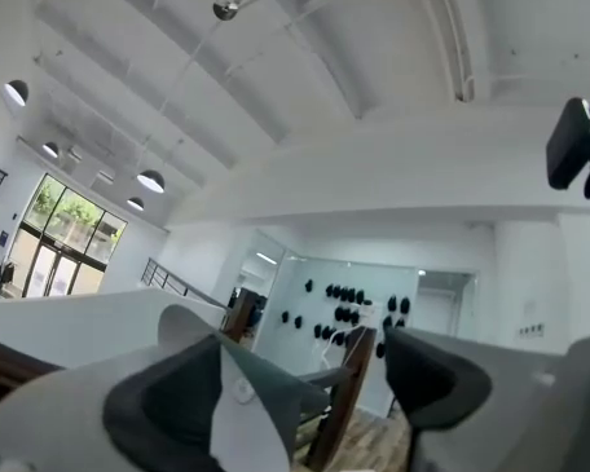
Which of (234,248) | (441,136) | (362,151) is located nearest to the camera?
(441,136)

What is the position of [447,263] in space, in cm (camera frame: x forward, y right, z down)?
(277.0, 255.9, 45.6)

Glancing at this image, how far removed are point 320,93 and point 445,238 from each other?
311.5cm

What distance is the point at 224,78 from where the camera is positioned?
2392mm

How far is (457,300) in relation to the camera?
3.097 m

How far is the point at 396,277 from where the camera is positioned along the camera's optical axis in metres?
3.212

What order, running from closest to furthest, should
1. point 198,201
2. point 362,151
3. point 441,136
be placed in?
point 441,136, point 362,151, point 198,201

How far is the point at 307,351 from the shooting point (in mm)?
3443

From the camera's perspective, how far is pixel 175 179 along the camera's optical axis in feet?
15.229

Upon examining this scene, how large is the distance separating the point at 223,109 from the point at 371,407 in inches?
220.90

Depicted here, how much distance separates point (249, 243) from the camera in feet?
11.283

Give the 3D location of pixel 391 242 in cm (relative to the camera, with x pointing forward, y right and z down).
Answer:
(345.2, 181.9, 12.0)

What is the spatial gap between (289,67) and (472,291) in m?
4.484

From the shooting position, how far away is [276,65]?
207.3 centimetres

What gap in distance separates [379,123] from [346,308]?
305.1 cm

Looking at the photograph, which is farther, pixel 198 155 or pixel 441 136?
pixel 198 155

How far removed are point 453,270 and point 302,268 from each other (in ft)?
9.840

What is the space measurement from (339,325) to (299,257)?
1779mm

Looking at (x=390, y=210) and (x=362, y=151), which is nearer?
(x=390, y=210)

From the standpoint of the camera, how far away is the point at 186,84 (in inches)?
98.74

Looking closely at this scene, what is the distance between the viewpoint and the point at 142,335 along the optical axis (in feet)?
4.461

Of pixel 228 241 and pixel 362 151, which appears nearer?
pixel 362 151

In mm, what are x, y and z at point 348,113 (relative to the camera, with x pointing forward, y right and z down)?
(2307, 708, -1647)
